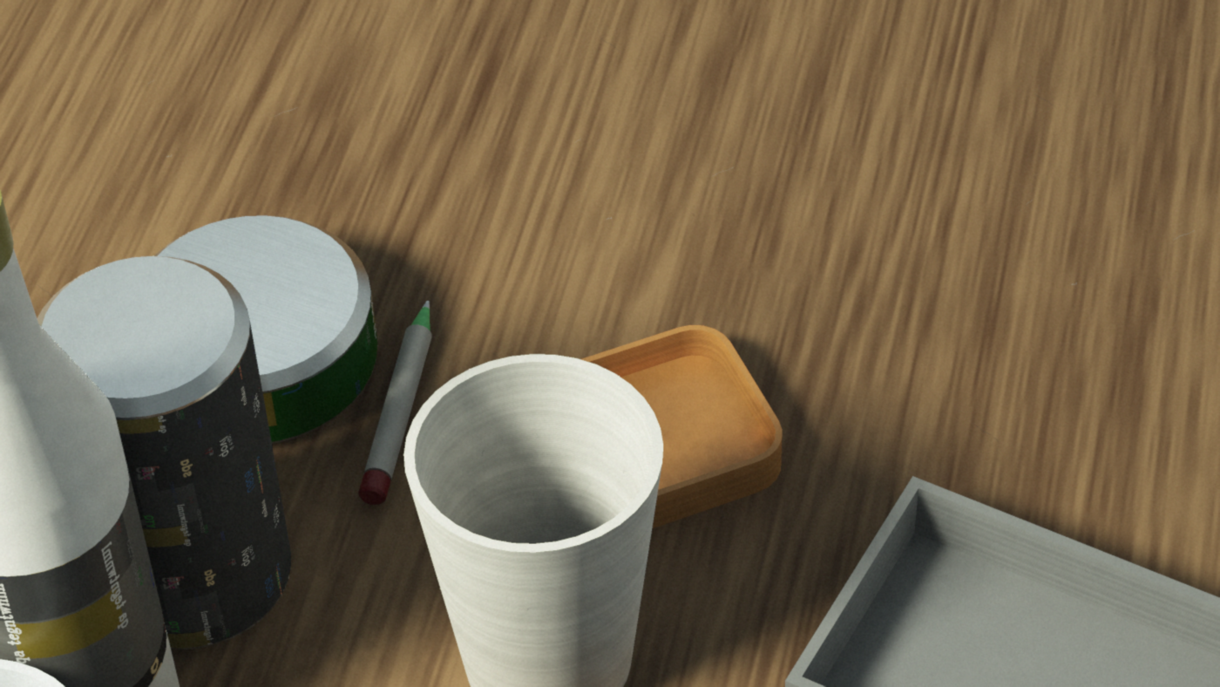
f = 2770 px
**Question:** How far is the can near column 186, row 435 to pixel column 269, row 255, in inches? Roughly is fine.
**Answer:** approx. 6in

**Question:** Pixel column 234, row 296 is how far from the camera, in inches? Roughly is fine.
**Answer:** approx. 33in

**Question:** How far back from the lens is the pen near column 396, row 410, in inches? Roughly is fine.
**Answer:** approx. 38in

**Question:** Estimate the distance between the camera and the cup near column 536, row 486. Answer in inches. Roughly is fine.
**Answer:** approx. 34in

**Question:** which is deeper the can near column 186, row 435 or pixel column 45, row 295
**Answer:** pixel column 45, row 295

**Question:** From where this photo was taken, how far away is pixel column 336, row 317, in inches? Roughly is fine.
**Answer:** approx. 37in

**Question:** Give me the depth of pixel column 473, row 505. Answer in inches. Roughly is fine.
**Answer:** approx. 34in

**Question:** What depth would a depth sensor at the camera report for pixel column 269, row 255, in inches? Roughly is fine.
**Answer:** approx. 38in

